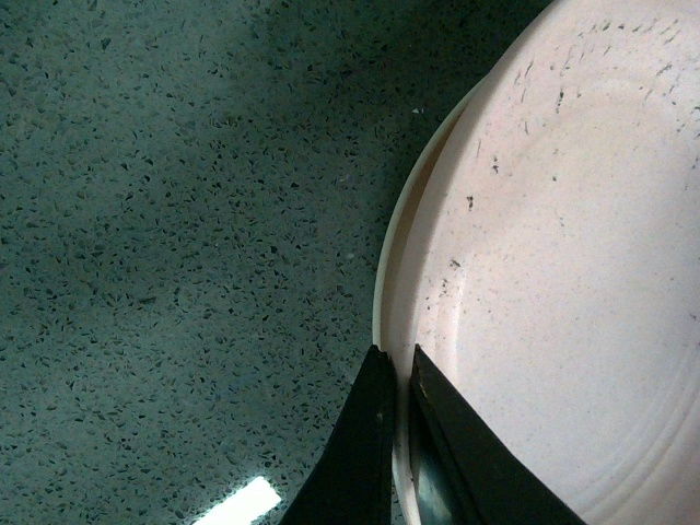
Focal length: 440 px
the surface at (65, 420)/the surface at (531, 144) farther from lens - the surface at (65, 420)
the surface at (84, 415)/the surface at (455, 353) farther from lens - the surface at (84, 415)
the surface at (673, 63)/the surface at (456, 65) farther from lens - the surface at (456, 65)
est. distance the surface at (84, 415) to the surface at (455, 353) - 14 centimeters
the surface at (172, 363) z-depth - 17 centimeters
